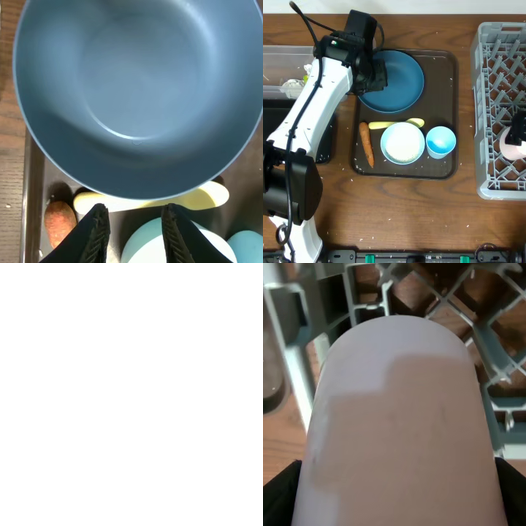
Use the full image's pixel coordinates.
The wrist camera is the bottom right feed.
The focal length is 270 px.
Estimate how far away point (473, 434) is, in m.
0.082
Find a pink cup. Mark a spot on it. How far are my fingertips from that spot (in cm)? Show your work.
Where the fingertips would meet: pixel (390, 483), depth ≈ 9.5 cm
Pink cup: pixel (394, 402), depth ≈ 7.8 cm
Forward = object depth − fingertip depth = 7.8 − 9.5 = -1.7 cm
Right of the fingertips ≈ 0.1 cm
Down from the fingertips ≈ -3.0 cm
Total distance = √(forward² + right² + down²) = √((-1.7)² + 0.1² + (-3.0)²) = 3.4 cm
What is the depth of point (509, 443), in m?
0.230
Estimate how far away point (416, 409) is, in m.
0.078
